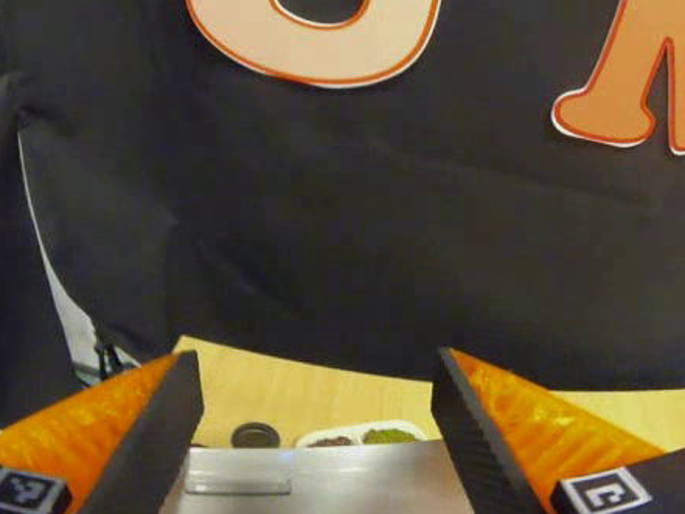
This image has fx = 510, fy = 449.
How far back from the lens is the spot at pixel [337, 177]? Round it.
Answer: approximately 20 inches
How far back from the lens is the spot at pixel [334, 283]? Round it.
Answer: approximately 25 inches
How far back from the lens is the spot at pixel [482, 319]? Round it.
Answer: approximately 24 inches
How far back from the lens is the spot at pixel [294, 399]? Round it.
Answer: approximately 21 inches
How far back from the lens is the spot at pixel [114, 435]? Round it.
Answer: approximately 4 inches
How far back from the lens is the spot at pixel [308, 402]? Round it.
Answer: approximately 21 inches
